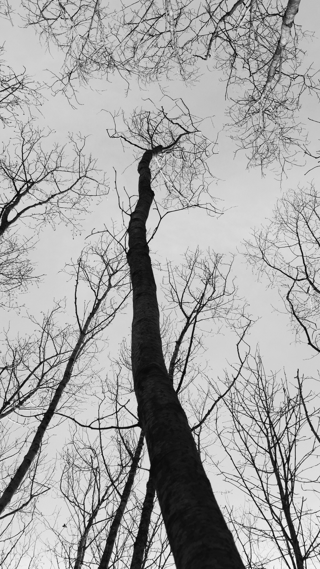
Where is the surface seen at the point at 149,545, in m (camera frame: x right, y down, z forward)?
(-0.14, 3.58, 4.46)

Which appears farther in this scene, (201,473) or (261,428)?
(261,428)

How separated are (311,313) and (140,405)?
6.85 meters

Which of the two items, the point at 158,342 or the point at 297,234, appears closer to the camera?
the point at 158,342

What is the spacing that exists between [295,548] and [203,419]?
1226 mm

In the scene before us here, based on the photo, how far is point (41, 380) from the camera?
23.0ft

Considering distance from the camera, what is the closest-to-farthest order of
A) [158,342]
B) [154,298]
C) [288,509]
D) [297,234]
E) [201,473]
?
[201,473]
[158,342]
[154,298]
[288,509]
[297,234]

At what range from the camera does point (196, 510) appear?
94cm

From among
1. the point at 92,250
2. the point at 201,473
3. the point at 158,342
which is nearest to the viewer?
the point at 201,473

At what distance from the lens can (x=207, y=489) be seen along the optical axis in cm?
105

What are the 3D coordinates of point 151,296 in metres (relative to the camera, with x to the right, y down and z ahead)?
(-0.06, 0.08, 2.16)

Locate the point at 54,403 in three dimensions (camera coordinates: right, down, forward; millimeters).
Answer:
(-1870, 2094, 5758)

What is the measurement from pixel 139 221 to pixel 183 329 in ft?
5.24

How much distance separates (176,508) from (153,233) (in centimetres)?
182

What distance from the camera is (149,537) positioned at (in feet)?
17.3

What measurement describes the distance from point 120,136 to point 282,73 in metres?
2.52

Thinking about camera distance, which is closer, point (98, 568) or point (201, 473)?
point (201, 473)

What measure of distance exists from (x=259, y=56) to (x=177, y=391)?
15.6 ft

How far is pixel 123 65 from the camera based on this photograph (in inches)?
176

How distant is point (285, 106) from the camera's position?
4.82 m

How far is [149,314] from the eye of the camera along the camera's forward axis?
2.01 meters

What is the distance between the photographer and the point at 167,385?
1524 millimetres

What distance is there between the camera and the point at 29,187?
305 inches
